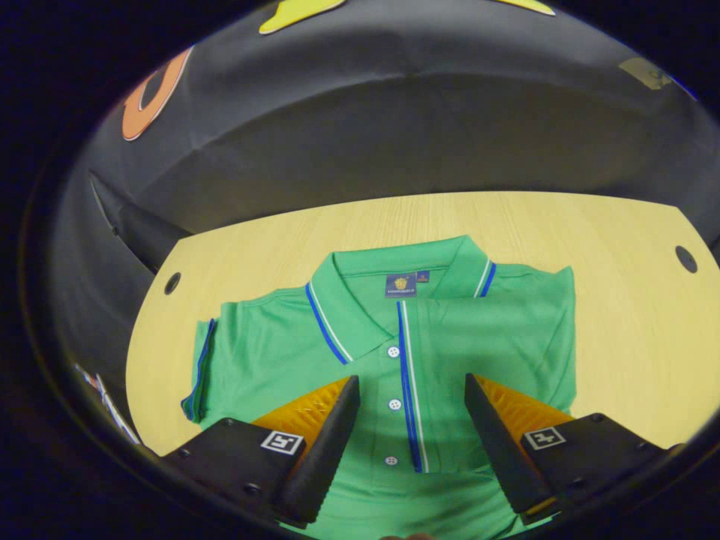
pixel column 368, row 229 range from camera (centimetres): 28.2
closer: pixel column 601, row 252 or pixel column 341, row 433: pixel column 341, row 433
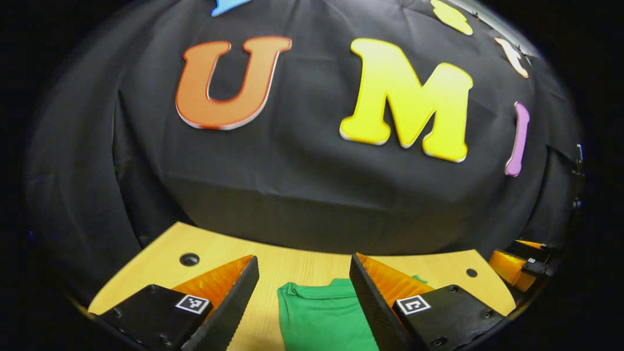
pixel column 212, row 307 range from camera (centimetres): 6.0
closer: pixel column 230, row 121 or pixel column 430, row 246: pixel column 230, row 121
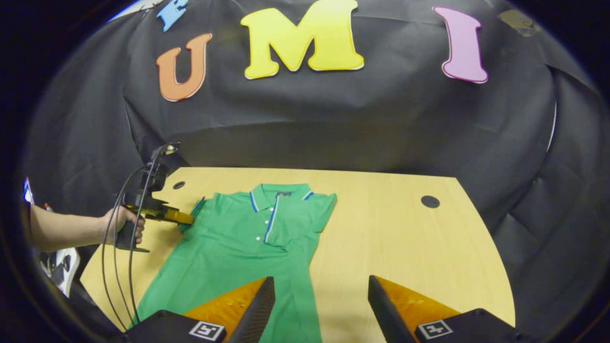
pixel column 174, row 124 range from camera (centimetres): 69.1
